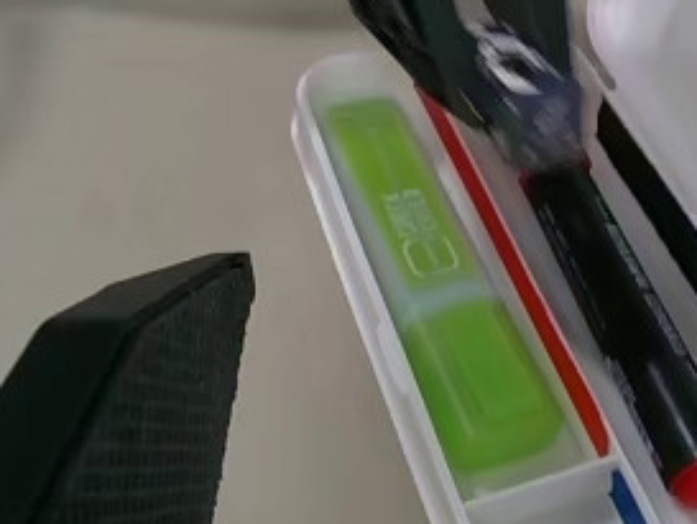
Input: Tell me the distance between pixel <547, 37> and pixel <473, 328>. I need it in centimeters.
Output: 6.4 centimeters
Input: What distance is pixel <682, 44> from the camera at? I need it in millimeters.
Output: 275 millimeters
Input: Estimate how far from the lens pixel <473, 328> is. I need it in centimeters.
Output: 21.7 centimeters
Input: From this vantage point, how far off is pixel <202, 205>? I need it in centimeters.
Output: 26.3 centimeters
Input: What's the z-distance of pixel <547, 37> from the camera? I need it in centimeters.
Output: 19.2 centimeters
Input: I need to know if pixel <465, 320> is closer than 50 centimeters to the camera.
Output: yes
